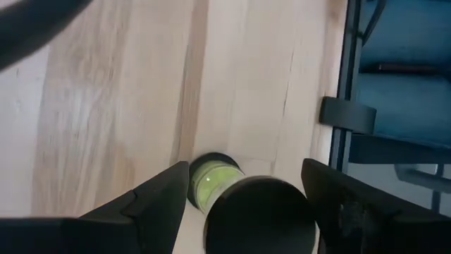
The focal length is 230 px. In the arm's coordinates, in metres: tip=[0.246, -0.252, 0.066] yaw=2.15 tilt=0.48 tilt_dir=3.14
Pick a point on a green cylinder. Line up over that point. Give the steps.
Green cylinder: pixel (211, 180)
Spot straight below the gripper: (248, 168)
Error right in the image: about -0.009 m
Error up in the image: about -0.012 m
Image right, in the arm's axes = (cos(yaw), sin(yaw)) = (cos(2.15), sin(2.15)) = (-0.547, 0.837)
Image up, in the arm's axes = (-sin(yaw), cos(yaw)) = (-0.837, -0.547)
Move = error right * image right + error up * image up = -0.009 * (-0.547, 0.837) + (-0.012) * (-0.837, -0.547) = (0.015, -0.001) m
Goal = tip + move = (0.246, -0.252) + (0.015, -0.001) = (0.261, -0.253) m
Length of the move = sqrt(0.015^2 + (-0.001)^2) = 0.015 m
Lined up to begin with (within 0.02 m)? 0.015 < 0.02, so yes
